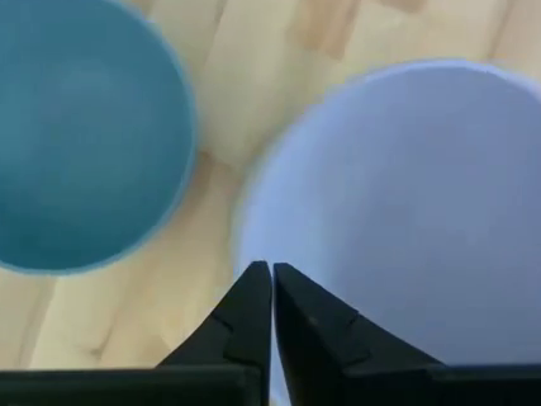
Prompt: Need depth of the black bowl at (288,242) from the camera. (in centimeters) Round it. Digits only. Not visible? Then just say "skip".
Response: skip

Prompt: Depth estimate for the blue bowl at (46,122), please. (in centimeters) Round it. Digits only. Not visible? Then just say "skip".
Response: 25

